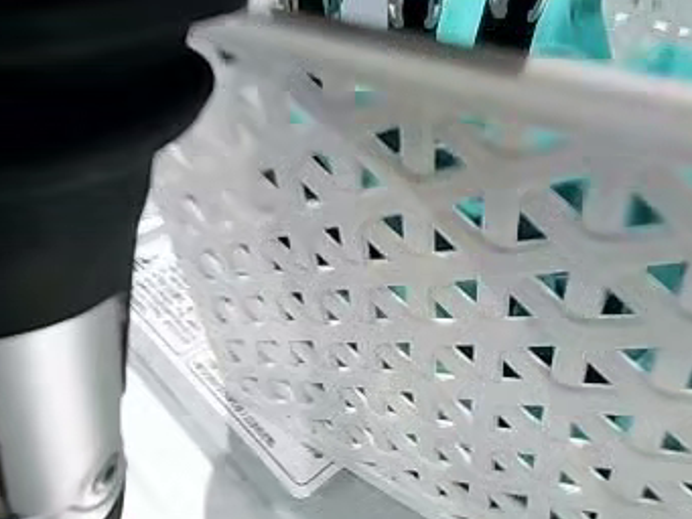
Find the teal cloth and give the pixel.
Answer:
[690,57]

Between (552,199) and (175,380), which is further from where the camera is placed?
(175,380)

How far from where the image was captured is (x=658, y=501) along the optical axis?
0.383 ft

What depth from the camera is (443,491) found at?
15.4 centimetres

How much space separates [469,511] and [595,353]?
60 millimetres

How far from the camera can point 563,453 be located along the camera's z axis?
0.129 m

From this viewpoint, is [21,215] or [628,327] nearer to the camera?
[21,215]

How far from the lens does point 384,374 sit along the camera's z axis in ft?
0.500

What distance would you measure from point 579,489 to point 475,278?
0.053 meters

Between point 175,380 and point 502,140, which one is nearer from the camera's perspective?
point 502,140

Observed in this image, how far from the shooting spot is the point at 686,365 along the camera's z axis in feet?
0.341

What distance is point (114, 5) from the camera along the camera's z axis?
0.172 ft

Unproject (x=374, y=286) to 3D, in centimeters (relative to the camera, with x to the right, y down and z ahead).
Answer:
(0.6, 0.6, 13.4)

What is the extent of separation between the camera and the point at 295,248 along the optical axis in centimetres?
14.6

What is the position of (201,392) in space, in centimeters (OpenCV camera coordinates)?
(-4.5, 4.2, 20.2)

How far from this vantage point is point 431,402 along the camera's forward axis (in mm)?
149

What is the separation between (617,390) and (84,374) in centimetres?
8.9

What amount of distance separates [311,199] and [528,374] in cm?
5.6
